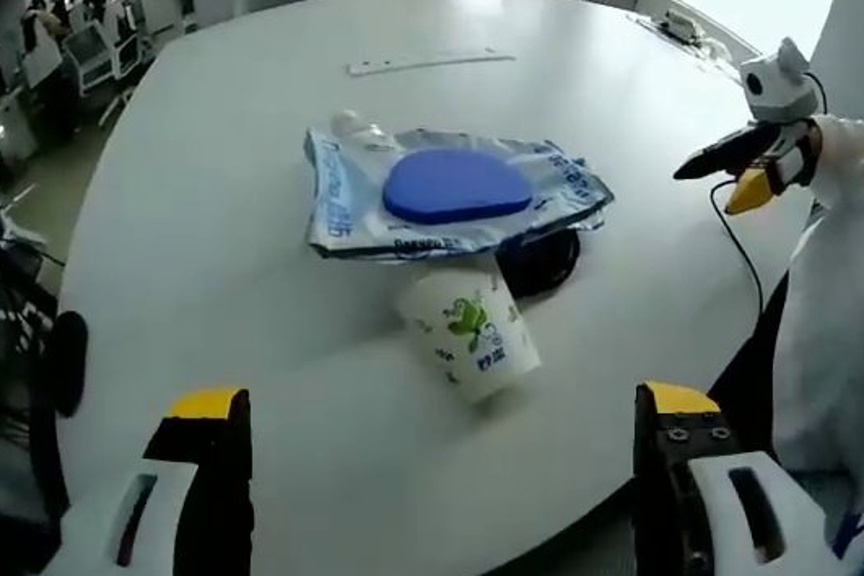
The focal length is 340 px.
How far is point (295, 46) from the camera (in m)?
0.536
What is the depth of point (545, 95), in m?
0.475
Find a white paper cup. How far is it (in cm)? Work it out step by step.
Position in the image: (459, 313)
Endpoints: (434, 266), (500, 387)
Span in pixels = √((500 − 434)² + (387 − 266)²) = 138 px
Actual span ≈ 8.1 cm
Distance = focal length × actual span / span in pixels = 340 × 8.1 / 138 = 20.0 cm
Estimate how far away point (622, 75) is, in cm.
59.4
